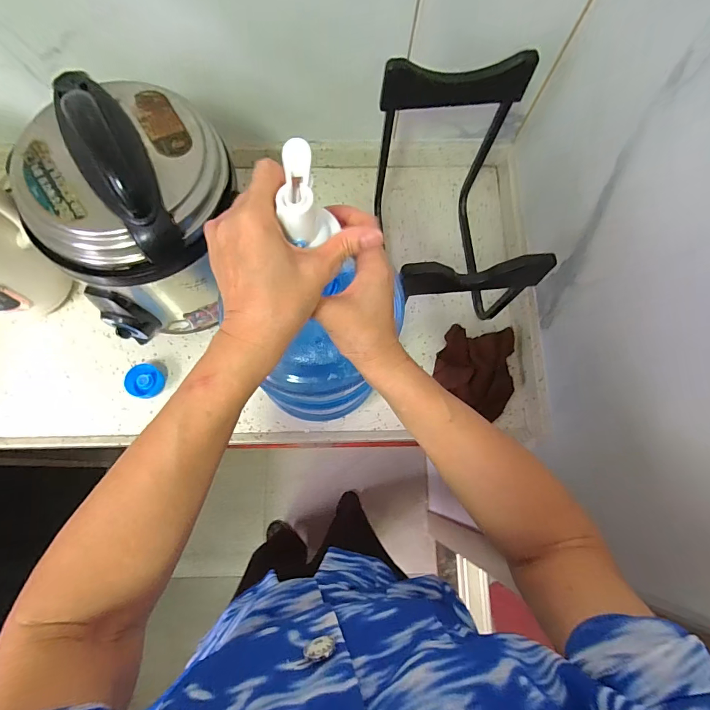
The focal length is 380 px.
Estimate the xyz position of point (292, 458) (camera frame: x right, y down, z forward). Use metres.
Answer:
(-0.224, 0.374, 1.321)

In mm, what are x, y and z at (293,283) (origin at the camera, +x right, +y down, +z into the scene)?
(-43, -48, 267)

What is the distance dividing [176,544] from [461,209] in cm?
72.7

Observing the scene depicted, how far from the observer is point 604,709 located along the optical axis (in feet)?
0.630

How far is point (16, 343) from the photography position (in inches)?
25.56

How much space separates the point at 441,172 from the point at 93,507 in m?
0.791

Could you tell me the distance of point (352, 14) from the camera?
62.2cm

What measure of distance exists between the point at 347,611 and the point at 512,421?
18.69 inches

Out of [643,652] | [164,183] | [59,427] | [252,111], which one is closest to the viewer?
[643,652]

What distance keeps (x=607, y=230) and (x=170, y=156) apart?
1.782 feet

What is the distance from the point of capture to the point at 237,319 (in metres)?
0.268

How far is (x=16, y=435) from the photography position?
59.9 centimetres

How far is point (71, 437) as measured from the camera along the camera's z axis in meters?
0.604

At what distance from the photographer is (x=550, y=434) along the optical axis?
588 mm

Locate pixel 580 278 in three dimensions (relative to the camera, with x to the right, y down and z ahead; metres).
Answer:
(0.314, -0.103, 0.558)

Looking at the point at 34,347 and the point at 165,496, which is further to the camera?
the point at 34,347

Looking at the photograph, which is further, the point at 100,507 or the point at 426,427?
the point at 426,427

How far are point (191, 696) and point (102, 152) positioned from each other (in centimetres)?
47.2

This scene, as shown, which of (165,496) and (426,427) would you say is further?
(426,427)

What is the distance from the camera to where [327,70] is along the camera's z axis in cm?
68.2

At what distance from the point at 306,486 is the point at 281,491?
3.44 inches

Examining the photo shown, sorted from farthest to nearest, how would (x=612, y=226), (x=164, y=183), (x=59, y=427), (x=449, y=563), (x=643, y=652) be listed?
(x=449, y=563) → (x=59, y=427) → (x=612, y=226) → (x=164, y=183) → (x=643, y=652)

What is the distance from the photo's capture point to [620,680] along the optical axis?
0.205 meters
